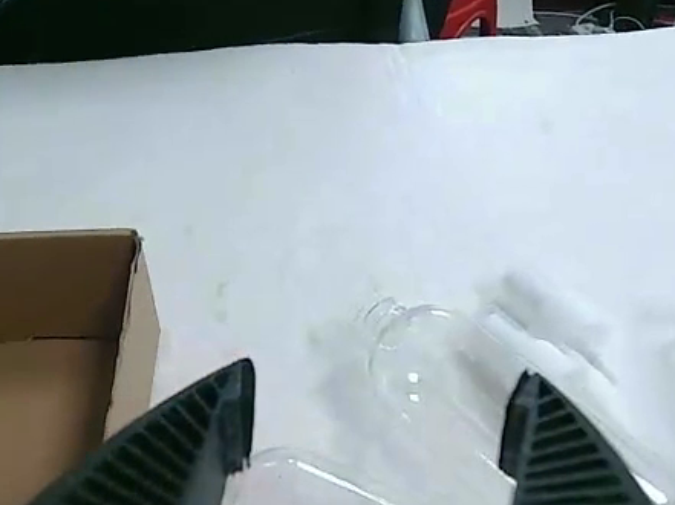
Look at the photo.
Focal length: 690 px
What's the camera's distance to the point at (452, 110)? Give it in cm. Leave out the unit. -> 38.0
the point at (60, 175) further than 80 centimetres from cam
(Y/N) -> N
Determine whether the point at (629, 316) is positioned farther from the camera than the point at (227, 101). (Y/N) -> N
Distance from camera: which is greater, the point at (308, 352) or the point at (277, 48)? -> point at (277, 48)
